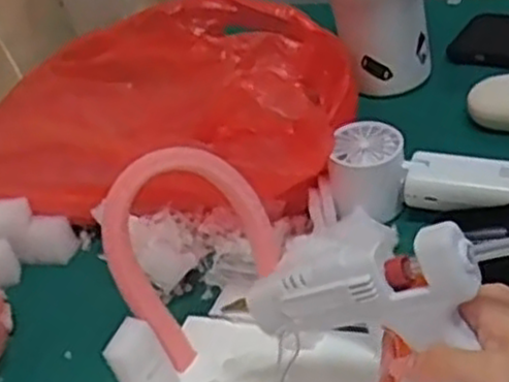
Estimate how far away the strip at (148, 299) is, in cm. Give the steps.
Endpoints: (172, 147), (181, 372)
True size ~ 12.6 cm
Size in pixels = sqrt((181 - 172)**2 + (372 - 147)**2) = 225 px
Focal length ~ 780 px
Depth = focal length * true size / size in pixels = 780 * 12.6 / 225 = 43.7 cm
